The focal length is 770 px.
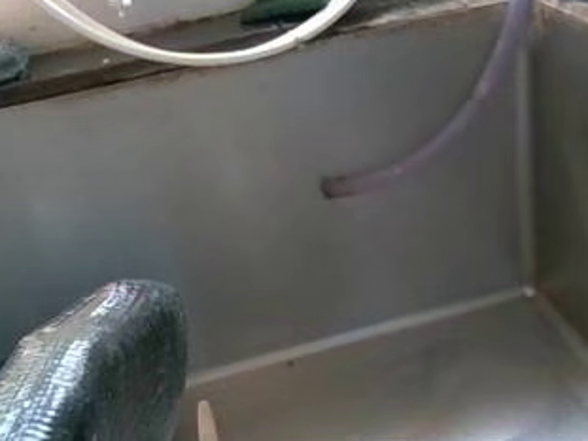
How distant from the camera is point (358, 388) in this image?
492mm

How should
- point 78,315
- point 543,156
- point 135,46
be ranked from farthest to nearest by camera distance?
point 543,156 → point 135,46 → point 78,315

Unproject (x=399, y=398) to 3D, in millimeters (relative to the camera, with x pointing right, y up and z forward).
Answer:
(69, -115, 478)

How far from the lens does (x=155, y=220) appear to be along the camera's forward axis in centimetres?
48.2

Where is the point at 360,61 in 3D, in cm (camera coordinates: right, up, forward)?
(4.1, 9.7, 46.1)

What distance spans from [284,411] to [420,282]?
0.13 m

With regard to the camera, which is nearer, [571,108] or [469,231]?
[571,108]

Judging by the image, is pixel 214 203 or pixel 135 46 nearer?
pixel 135 46

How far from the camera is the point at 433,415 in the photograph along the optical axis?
460 mm

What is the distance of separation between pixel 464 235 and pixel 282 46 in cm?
18.8

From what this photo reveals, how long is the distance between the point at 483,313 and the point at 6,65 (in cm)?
34.8

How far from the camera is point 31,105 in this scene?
0.44 metres

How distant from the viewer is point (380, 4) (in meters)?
0.46

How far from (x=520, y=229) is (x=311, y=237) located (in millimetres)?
152

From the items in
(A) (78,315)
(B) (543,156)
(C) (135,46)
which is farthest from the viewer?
(B) (543,156)

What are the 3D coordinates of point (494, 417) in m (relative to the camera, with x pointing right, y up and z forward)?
(0.123, -0.120, 0.448)

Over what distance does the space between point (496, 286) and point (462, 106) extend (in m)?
0.14

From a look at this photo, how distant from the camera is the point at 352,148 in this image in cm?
48.3

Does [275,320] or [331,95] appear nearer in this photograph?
[331,95]

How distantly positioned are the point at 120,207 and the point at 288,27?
150mm

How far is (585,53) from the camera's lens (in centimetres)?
39.9

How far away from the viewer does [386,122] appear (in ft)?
1.57

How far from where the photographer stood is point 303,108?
0.47m
